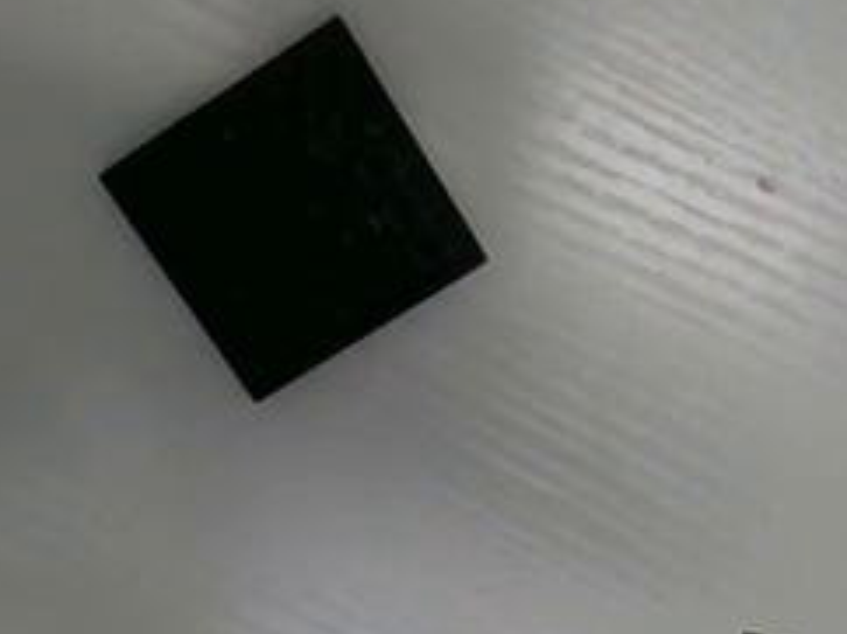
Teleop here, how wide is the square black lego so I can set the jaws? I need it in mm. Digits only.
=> 47
